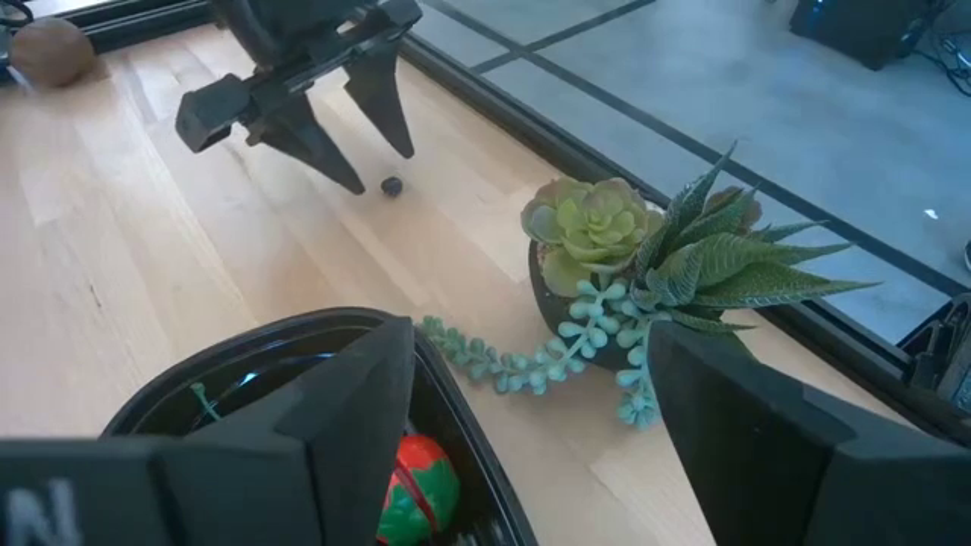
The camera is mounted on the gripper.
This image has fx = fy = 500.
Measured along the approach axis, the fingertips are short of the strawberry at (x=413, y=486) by 5.8cm.
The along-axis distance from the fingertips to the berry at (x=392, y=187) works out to 26.9cm.
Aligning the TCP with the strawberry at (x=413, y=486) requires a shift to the left.
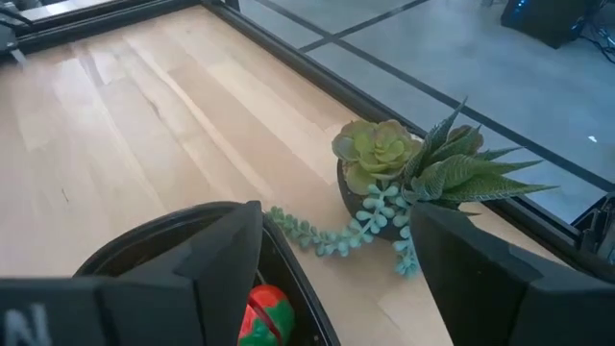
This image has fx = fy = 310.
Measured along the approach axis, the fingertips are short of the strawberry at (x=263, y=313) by 5.8cm.
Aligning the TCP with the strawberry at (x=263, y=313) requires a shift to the left.
